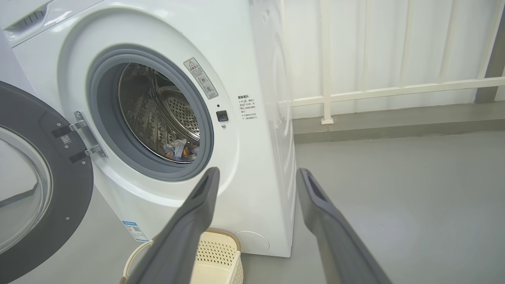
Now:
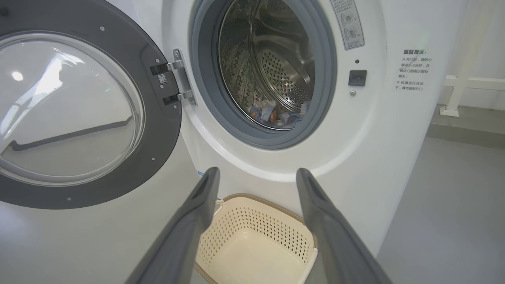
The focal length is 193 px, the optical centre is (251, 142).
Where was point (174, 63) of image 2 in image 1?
[76, 124]
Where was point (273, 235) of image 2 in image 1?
[206, 259]
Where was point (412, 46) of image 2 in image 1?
[241, 93]
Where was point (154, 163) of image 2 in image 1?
[70, 223]
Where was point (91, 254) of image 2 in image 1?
out of view
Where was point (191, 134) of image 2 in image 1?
[107, 185]
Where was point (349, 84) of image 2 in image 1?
[219, 120]
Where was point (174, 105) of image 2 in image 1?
[82, 161]
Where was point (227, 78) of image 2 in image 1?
[137, 127]
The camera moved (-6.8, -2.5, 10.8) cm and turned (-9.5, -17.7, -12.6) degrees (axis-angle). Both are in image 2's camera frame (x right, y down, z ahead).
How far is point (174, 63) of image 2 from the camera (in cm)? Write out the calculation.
Match in image 1: (76, 124)
Lens distortion: too large to triangulate
Depth ≈ 44.4 cm
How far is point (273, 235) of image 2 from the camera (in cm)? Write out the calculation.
Match in image 1: (206, 259)
Lens distortion: small
Without the rotation = (206, 259) rotated by (9.5, 17.7, 12.6) degrees = (249, 211)
Shift in x = 249 - 273 = -24 px
Pixels from centre = 249 - 251 = -2 px
Depth = (focal length * move right - pixels from centre * move ahead) / shift = (193 * (-6.8) - (-2) * 10.8) / (-24) = (-1312.4 - (-21.6)) / (-24) = -1290.8 / (-24) = 53.8 cm
